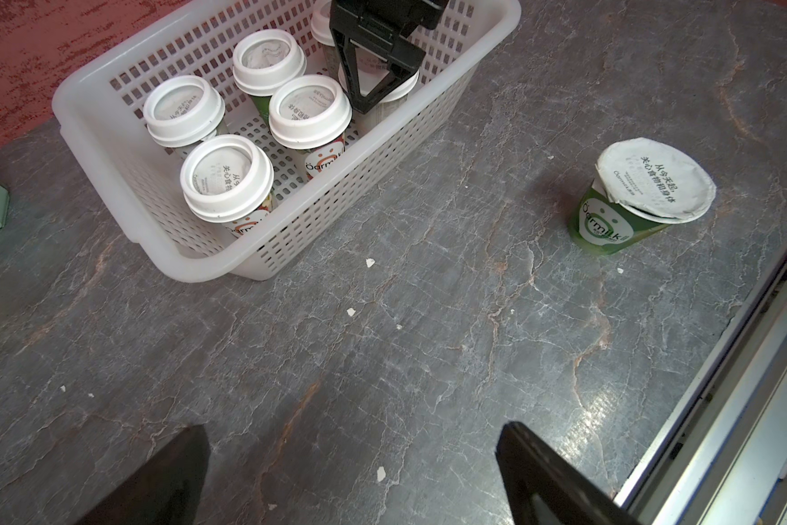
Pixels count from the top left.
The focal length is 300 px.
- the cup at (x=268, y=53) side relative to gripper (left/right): left
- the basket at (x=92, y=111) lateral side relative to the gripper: left
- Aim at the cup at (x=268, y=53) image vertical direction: up
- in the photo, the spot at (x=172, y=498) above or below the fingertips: below
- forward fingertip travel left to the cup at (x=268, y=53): 0.300 m
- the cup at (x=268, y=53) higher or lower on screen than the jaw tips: higher
